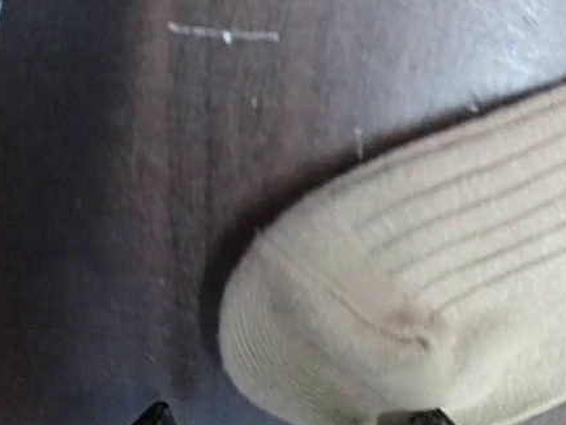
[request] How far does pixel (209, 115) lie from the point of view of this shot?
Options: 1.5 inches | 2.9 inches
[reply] 2.9 inches
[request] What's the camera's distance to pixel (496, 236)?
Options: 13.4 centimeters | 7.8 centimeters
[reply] 7.8 centimeters
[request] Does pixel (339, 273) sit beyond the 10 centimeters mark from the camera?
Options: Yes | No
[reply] No
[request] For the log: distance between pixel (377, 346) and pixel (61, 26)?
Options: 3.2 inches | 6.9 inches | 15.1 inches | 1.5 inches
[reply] 3.2 inches
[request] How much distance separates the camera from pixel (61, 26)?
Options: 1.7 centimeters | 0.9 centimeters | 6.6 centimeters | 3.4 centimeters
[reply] 6.6 centimeters
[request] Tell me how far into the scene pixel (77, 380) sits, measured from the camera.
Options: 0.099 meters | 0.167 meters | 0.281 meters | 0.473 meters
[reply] 0.099 meters
